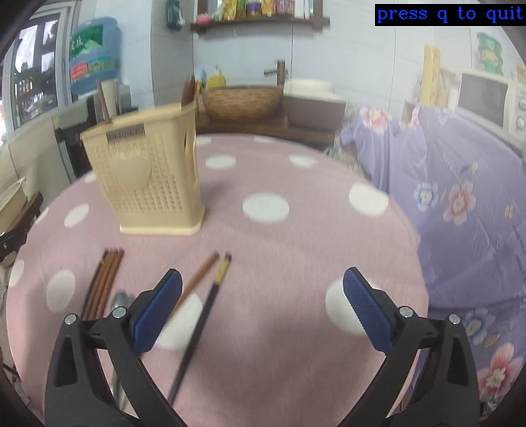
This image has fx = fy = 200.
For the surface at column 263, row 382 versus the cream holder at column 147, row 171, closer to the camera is the surface at column 263, row 382.
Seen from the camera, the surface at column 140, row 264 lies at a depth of 8.3 inches.
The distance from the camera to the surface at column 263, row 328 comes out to 6.4 inches.
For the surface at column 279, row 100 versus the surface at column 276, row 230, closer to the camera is the surface at column 276, row 230.
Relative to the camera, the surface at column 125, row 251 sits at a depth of 8.9 inches.
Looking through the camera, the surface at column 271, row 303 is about 7.2 inches away.
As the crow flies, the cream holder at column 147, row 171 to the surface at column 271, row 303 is 7.6 inches.
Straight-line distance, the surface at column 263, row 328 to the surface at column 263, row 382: 2.1 inches.
